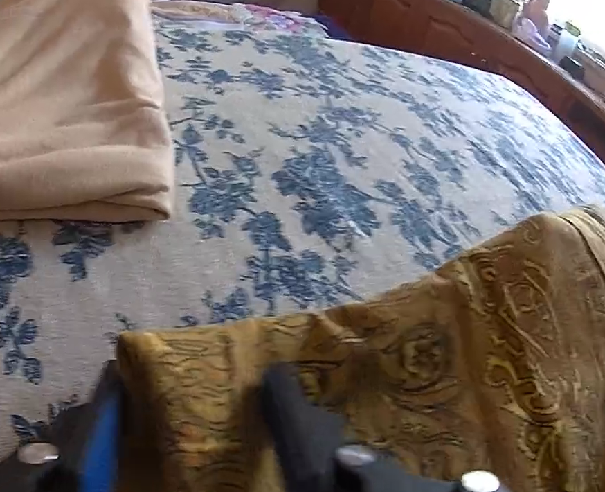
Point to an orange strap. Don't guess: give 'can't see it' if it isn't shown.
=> can't see it
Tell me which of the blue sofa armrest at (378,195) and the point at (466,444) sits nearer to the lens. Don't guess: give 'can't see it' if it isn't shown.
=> can't see it
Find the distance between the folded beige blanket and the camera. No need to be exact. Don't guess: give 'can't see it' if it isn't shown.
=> About 15 cm
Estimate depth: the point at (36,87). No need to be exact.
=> About 16 cm
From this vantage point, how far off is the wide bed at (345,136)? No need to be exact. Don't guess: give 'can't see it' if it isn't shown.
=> About 23 cm
